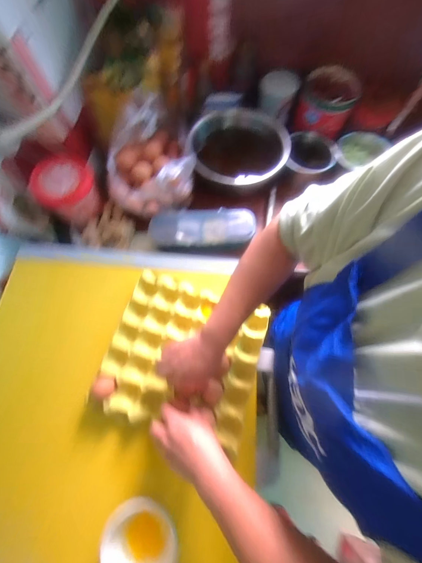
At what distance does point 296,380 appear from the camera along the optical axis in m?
0.257

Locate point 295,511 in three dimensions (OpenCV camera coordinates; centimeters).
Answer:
(39.6, 107.5, 108.2)

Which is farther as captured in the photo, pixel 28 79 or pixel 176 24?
pixel 176 24

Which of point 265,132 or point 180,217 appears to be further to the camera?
point 265,132

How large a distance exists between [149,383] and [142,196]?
1.367ft

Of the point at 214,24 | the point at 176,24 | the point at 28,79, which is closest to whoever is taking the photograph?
the point at 28,79

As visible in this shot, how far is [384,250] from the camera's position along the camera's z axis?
205 millimetres

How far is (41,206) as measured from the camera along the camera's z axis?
0.605 meters

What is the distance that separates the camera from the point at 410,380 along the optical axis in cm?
16.7

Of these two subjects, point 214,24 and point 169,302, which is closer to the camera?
point 169,302

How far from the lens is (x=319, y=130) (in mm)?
678

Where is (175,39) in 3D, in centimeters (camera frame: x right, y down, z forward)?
(-8.9, -61.4, 59.9)

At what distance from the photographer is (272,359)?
51.7 centimetres

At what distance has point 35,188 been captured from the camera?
577mm

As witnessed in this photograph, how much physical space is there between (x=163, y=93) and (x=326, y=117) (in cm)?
44.5

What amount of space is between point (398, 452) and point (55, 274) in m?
0.645

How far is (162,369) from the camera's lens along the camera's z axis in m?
0.400

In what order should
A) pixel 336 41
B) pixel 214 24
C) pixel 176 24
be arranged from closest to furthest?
pixel 176 24 → pixel 214 24 → pixel 336 41

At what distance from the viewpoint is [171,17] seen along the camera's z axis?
0.549 m

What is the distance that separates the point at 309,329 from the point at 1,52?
2.269ft

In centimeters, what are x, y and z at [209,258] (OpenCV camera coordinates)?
(-0.4, -5.7, 57.6)

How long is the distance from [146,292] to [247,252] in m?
0.247
